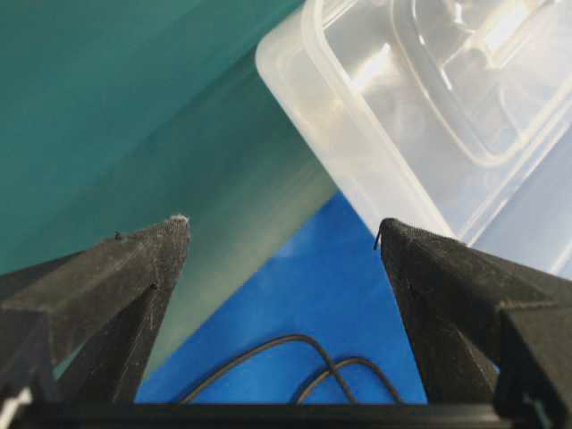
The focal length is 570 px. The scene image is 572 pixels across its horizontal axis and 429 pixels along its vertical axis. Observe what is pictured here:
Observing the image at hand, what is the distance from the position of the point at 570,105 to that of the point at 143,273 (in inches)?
13.88

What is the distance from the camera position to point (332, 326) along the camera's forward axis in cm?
34.6

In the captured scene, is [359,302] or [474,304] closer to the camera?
[474,304]

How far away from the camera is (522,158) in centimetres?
37.2

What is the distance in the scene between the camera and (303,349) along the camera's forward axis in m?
0.34

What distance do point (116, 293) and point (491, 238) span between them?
293mm

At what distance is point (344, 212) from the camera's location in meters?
0.38

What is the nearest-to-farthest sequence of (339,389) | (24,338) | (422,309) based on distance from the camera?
(24,338) < (422,309) < (339,389)

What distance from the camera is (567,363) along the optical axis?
8.7 cm

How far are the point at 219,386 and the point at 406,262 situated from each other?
0.23 m

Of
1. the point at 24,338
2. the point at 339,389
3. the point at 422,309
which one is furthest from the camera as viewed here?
the point at 339,389

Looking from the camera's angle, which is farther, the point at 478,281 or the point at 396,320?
the point at 396,320

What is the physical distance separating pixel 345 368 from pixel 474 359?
8.52 inches

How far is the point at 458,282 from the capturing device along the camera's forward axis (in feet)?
0.35

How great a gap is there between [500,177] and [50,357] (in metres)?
0.33

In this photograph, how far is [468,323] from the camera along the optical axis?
10.3 centimetres

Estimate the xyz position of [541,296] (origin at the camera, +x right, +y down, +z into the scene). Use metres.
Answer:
(0.046, 0.015, 0.098)

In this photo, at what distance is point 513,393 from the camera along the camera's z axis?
8.8cm

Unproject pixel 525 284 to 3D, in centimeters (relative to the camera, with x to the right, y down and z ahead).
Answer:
(4.6, 1.4, 10.4)

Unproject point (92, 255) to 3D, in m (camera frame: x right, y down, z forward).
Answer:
(-0.040, 0.010, 0.125)

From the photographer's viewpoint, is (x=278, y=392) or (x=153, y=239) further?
(x=278, y=392)

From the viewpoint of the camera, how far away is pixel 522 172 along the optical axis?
37.1 centimetres

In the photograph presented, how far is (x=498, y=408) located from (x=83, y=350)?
0.292ft
